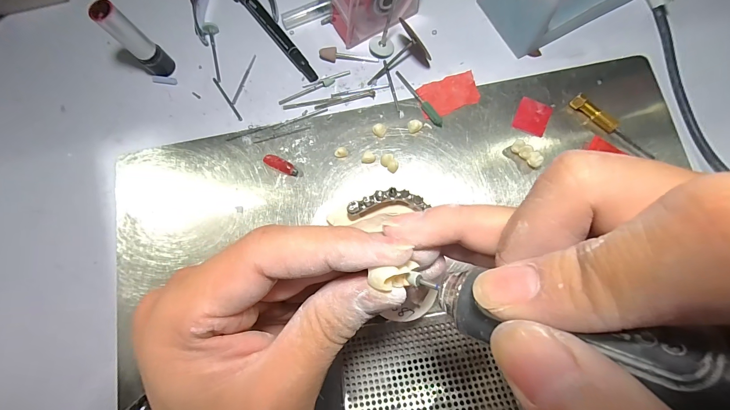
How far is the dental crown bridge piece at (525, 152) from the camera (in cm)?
21.6
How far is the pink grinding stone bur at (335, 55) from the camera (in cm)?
24.2
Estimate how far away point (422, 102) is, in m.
0.23
